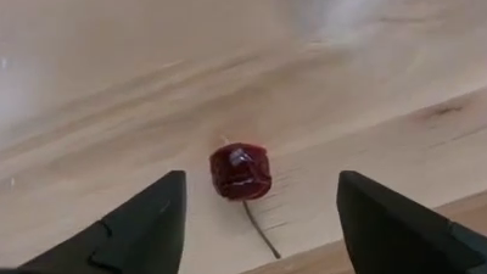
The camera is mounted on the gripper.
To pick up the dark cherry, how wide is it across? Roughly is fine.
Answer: 19 mm.
